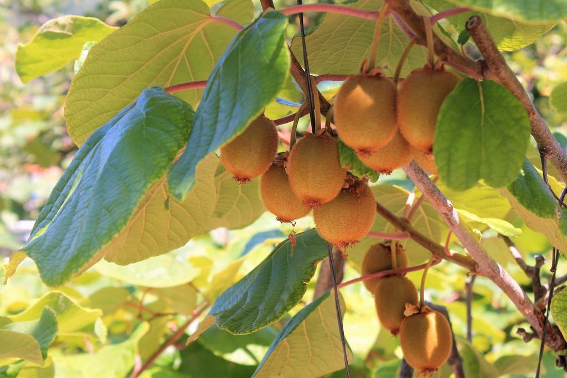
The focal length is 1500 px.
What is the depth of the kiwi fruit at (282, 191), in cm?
124.6
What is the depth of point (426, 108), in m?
1.132
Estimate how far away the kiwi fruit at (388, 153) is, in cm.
116.3
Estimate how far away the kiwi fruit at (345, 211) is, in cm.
122.9
